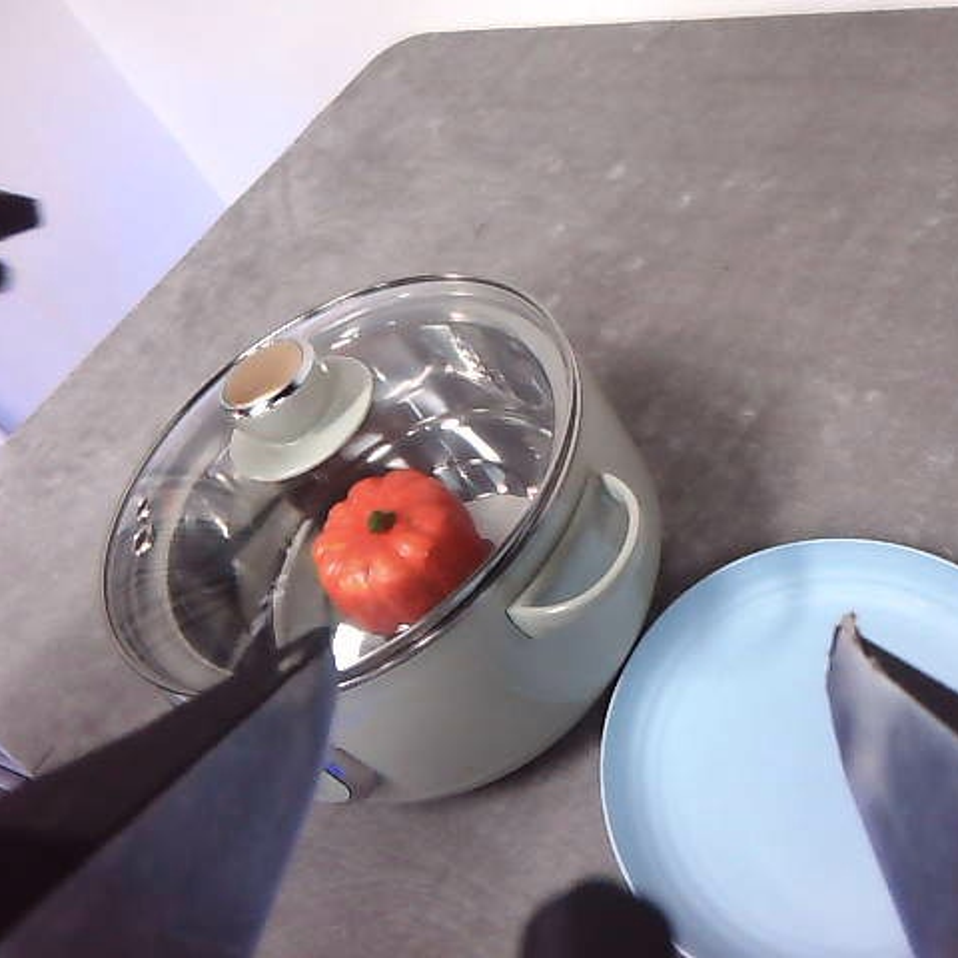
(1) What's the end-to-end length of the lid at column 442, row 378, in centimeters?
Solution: 23.5
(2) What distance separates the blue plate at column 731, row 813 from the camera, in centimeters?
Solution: 8.1
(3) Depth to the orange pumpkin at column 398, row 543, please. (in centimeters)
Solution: 40.9
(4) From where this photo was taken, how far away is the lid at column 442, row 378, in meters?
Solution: 0.499
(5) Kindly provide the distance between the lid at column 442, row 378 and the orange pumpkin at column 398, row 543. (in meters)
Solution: 0.124
